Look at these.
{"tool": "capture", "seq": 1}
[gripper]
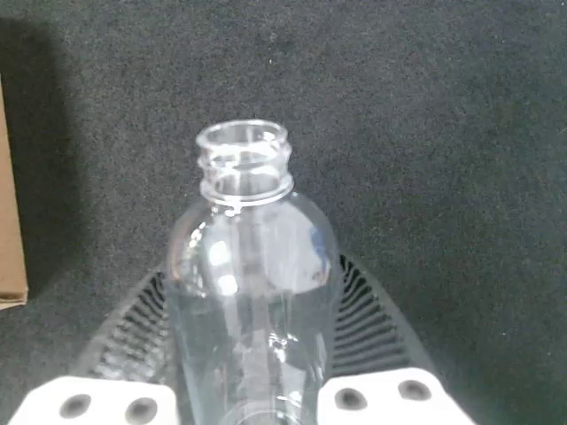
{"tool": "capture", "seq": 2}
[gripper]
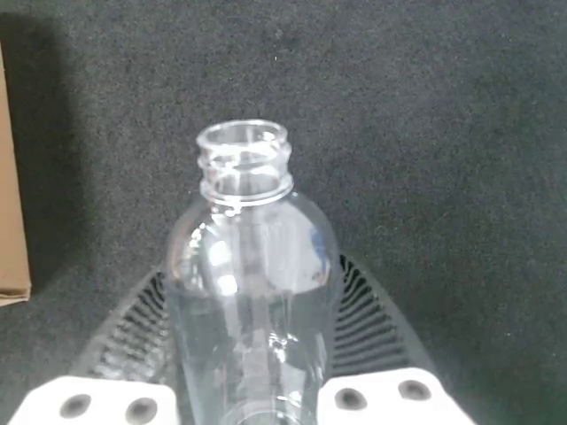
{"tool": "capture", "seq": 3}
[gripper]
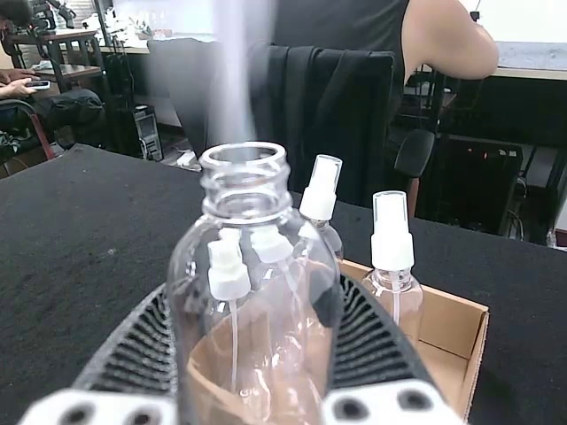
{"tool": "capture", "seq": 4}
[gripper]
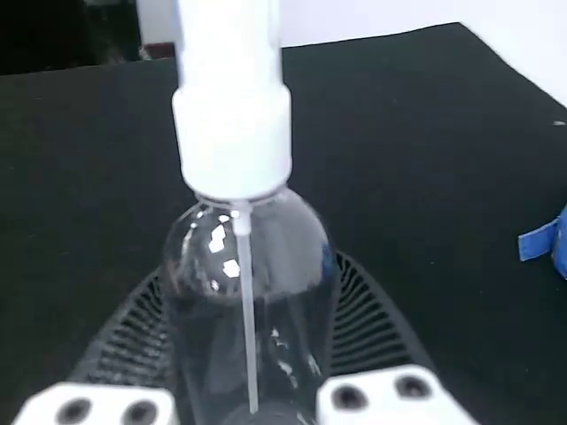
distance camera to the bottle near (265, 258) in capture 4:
96 millimeters
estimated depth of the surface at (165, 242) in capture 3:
474 millimeters
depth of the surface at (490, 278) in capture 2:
176 millimeters
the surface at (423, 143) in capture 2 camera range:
190 millimeters
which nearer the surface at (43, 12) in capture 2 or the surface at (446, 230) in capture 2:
The surface at (446, 230) in capture 2
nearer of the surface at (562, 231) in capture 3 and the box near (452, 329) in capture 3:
The box near (452, 329) in capture 3
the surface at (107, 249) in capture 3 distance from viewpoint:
468 millimeters
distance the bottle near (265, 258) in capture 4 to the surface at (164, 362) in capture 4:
34 millimeters
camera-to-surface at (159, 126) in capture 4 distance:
329 millimeters
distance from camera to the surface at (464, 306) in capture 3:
322 millimeters
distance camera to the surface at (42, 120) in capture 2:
199 millimeters
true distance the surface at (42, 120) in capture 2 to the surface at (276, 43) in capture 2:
122 millimeters
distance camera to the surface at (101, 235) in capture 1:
186 millimeters
